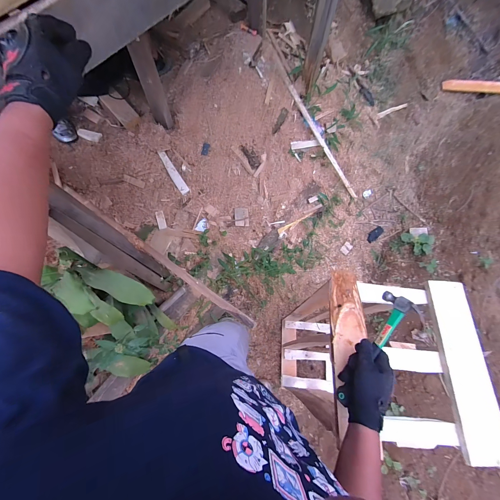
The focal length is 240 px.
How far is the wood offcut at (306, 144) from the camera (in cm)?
159.0
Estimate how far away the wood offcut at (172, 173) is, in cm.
124.6
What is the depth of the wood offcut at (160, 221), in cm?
124.2
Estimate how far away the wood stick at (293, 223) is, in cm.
155.7
